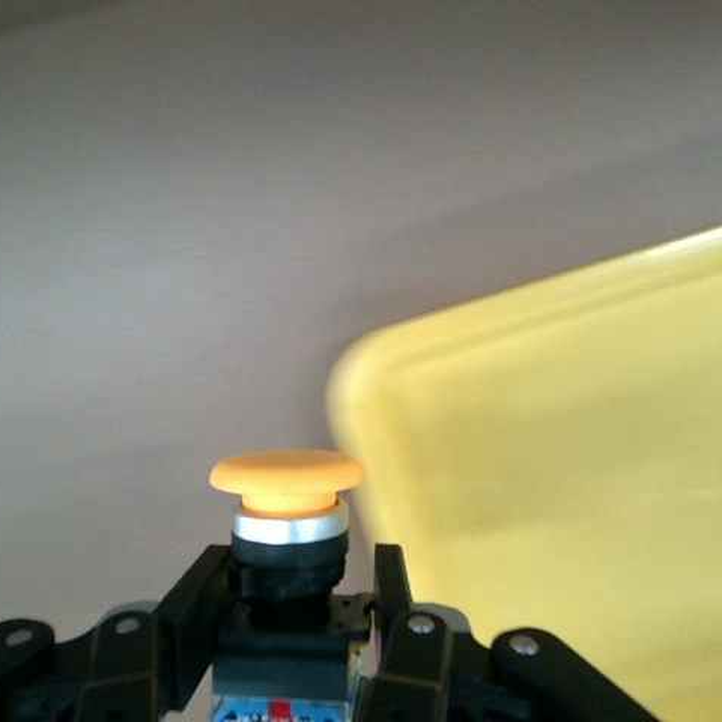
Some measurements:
Question: What's the physical length of the yellow button?
Answer: 1.4 inches

Question: the depth at the yellow tray?
Answer: 11.8 inches

Question: Report the point-to-point distance between the yellow tray at (x=587, y=442) and the yellow button at (x=286, y=482).
Answer: 8.4 inches

